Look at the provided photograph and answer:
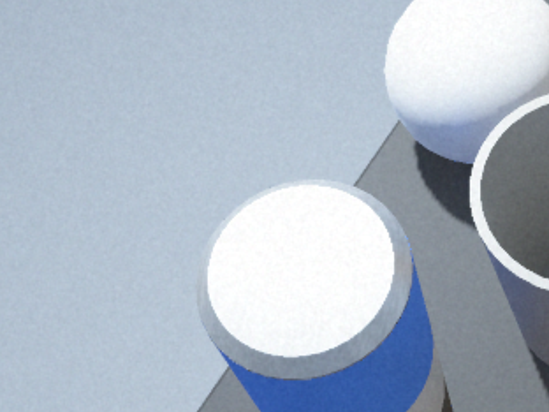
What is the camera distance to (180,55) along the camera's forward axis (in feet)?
4.387

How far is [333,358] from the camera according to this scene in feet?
0.946

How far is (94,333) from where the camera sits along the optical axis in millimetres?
1201

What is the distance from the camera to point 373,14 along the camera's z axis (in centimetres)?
131.1
